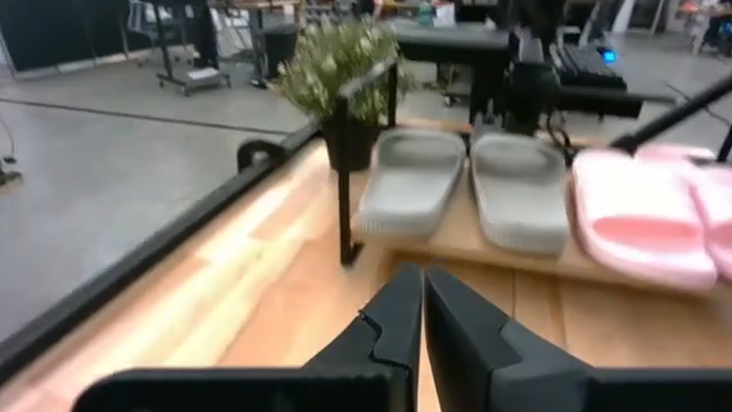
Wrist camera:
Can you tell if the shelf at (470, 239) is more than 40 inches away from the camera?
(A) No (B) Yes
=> A
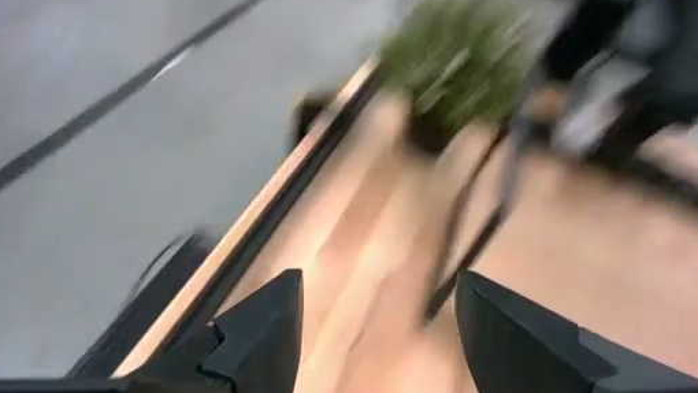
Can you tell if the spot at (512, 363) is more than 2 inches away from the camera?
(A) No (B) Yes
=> B
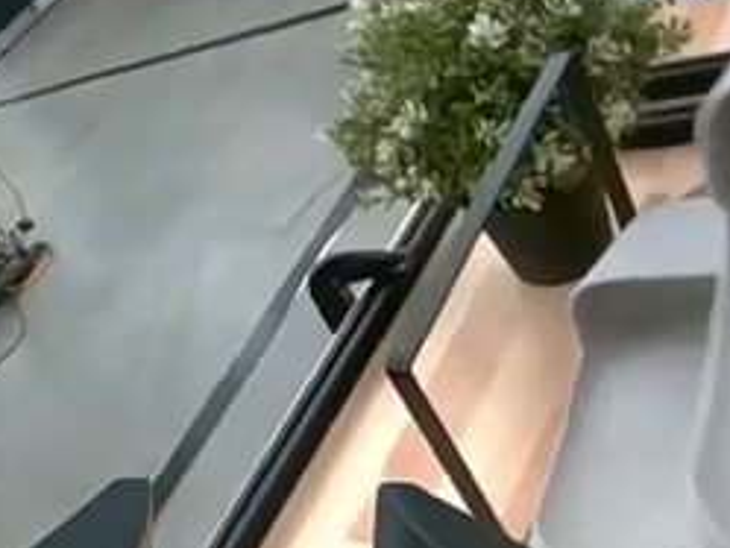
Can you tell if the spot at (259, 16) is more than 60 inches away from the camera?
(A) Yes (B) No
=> A
